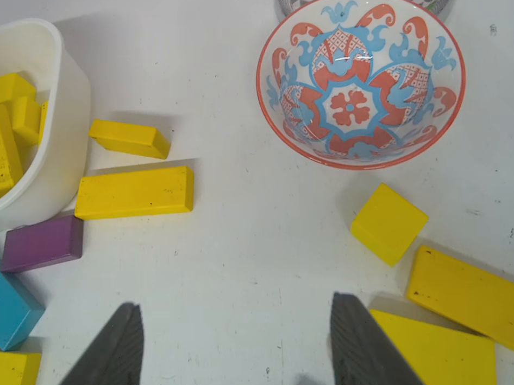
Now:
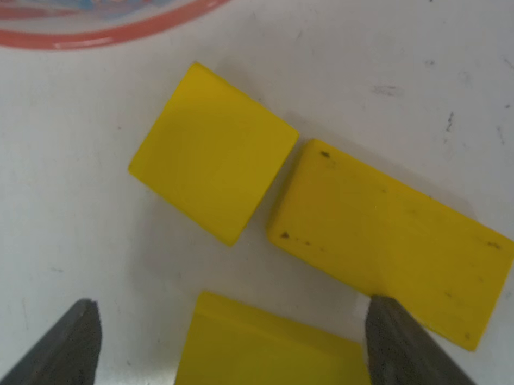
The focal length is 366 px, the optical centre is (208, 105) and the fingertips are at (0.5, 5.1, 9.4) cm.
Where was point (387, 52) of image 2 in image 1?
[473, 193]
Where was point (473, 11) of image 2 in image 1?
out of view
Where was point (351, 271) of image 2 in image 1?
[452, 311]
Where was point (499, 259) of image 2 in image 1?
out of view
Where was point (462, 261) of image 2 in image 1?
out of view
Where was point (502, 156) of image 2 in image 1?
out of view
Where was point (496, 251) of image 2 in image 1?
out of view
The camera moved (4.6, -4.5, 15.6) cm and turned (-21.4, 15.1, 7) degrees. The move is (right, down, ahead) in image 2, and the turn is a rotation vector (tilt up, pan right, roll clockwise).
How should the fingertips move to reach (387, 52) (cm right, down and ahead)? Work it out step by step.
Same point in image 1: (473, 193)
Lens distortion: small
With the camera's turn undone = (473, 193) rotated by (21.4, -15.1, -7) degrees = (346, 28)
Parallax in x = 346 - 387 = -41 px
Pixels from centre = 346 - 208 = 138 px
Depth = (focal length × move right - pixels from centre × move ahead) / parallax = (366 × 4.6 - 138 × 15.6) / (-41) = (1683.6 - 2152.8) / (-41) = -469.2 / (-41) = 11.4 cm
Right of the camera = (x - centre x) × depth / focal length = (387 - 208) × 11.4 / 366 = 5.6 cm
Down from the camera = (y - centre y) × depth / focal length = (52 - 105) × 11.4 / 366 = -1.7 cm
Offset = (right, down, depth) - fingertips = (5.6, -1.7, 11.4) - (0.5, 5.1, 9.4) = (5.1, -6.8, 2.0) cm
Between the fingers? no
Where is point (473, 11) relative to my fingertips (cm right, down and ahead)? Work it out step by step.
Same point in image 1: out of view, so can't triangulate
Depth by eye ≈ 11.5 cm
Right of the camera ≈ 8.3 cm
Down from the camera ≈ -2.8 cm
Offset = (right, down, depth) - fingertips = (8.3, -2.8, 11.5) - (0.5, 5.1, 9.4) = (7.8, -7.9, 2.1) cm
Between the fingers? no
